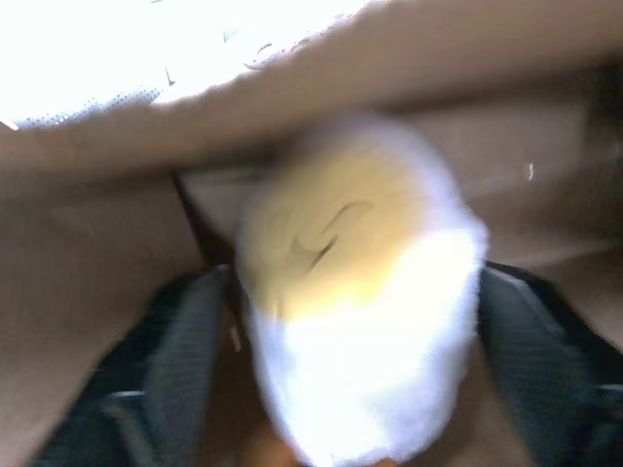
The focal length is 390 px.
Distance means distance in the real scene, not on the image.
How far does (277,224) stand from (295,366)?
3.4 cm

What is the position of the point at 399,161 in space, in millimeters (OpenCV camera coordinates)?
(22, -17, 92)

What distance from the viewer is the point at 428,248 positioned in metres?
0.086

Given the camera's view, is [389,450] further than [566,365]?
Yes

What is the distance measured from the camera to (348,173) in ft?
0.303

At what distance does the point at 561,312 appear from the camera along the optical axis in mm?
72

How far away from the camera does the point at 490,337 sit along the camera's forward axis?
8.9cm

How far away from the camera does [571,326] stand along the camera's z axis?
0.069 meters

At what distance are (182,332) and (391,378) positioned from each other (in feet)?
0.149

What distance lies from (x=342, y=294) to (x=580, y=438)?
0.157 ft

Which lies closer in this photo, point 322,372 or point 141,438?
point 141,438

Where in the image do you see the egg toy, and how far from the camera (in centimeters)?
[354, 310], 8.2 centimeters

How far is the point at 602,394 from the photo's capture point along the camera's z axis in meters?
0.060

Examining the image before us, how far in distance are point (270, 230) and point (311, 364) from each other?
34 mm

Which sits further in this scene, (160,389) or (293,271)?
(293,271)

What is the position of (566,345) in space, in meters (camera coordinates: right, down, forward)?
(0.045, 0.019, 0.066)

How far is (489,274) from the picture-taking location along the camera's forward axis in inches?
3.44

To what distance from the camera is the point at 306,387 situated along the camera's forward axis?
86 millimetres
